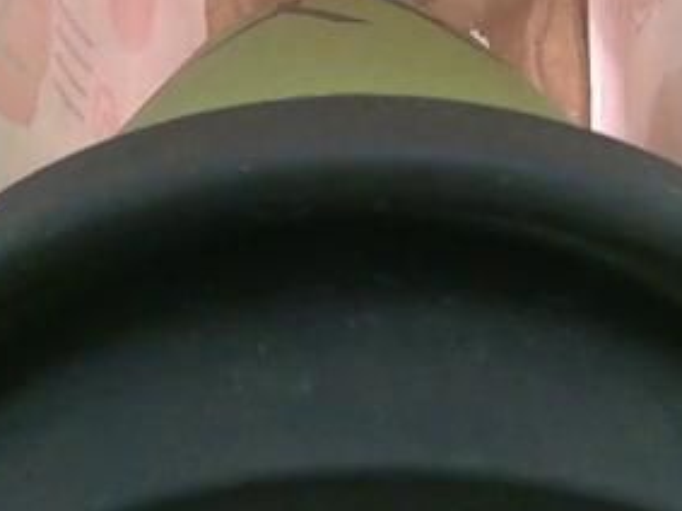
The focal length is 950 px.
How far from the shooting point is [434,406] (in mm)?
50

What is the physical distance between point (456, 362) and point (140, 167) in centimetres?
2.1

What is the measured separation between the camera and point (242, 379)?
5.3cm

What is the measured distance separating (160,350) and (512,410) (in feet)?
0.067

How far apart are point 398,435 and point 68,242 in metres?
0.023

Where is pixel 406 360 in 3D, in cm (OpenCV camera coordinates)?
(0.4, 0.6, 5.3)

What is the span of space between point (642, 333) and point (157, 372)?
2.9 cm

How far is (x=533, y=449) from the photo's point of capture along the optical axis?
49mm

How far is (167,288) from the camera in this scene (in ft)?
0.193

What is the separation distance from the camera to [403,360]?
0.173 feet

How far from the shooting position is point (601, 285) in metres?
0.061

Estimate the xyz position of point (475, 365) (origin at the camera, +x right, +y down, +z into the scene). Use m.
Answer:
(0.007, 0.006, 0.053)

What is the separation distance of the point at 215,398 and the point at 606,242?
0.082 feet

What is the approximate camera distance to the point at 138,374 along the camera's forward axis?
0.181ft

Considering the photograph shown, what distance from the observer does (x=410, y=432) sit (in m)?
0.049

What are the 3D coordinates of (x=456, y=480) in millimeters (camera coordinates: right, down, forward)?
(6, 11, 48)

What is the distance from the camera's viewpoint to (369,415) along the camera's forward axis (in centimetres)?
5.0
